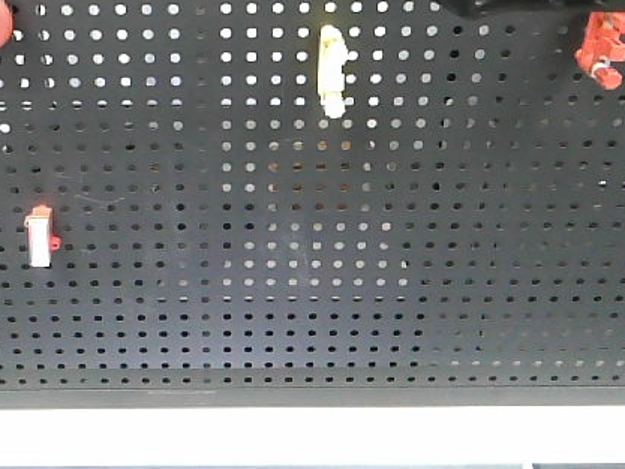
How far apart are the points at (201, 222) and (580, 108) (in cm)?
26.2
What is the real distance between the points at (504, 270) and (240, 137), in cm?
21.9
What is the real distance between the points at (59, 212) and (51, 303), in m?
0.080
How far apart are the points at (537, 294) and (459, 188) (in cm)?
11.4
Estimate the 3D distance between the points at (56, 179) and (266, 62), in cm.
16.1
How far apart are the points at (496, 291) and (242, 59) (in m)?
0.261
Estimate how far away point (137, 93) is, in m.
0.468
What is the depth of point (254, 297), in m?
0.537
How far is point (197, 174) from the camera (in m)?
0.495
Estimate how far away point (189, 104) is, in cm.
47.3
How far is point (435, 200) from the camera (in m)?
0.502
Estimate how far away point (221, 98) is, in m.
0.472
